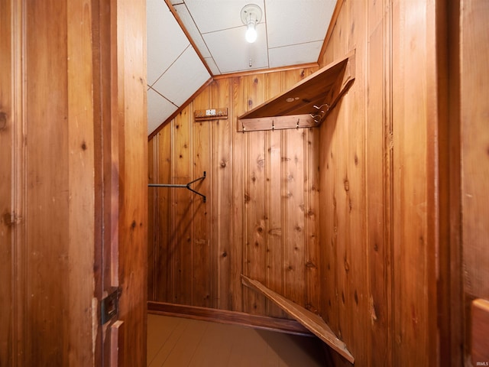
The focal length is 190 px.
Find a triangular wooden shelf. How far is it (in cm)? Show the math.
Pixel: (303, 99)
Endpoints: (238, 130), (354, 72)
Size in pixels = √((354 − 238)² + (130 − 72)²) = 130 px
Actual size ≈ 84.1 cm
Depth = focal length × actual size / size in pixels = 190 × 84.1 / 130 = 122.9 cm
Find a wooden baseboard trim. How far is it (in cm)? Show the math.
Pixel: (228, 317)
Endpoints: (147, 305), (312, 334)
Size in pixels = √((312 − 147)² + (334 − 305)²) = 168 px
Actual size ≈ 136.4 cm
Depth = focal length × actual size / size in pixels = 190 × 136.4 / 168 = 154.3 cm
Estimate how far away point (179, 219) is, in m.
1.71
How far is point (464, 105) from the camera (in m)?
0.54
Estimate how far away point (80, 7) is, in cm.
60.4
